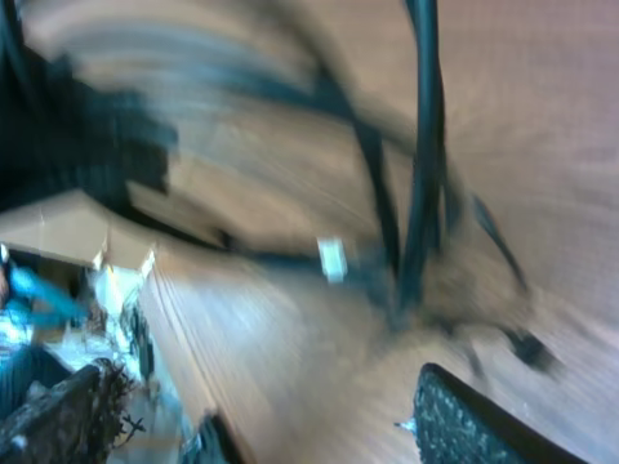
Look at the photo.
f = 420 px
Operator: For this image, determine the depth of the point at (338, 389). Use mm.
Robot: Relative to the camera, the point at (338, 389) sits at a depth of 459 mm.
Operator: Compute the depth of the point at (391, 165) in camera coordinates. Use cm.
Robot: The estimated depth of the point at (391, 165) from the camera is 49.2 cm.
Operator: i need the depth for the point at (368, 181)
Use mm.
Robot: Relative to the camera, the point at (368, 181) sits at a depth of 510 mm.
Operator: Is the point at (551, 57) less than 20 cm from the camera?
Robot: No.
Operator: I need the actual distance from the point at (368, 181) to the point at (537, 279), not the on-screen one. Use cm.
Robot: The vector from the point at (368, 181) to the point at (537, 279) has a length of 21.7 cm.
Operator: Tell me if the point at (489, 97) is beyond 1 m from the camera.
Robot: No.
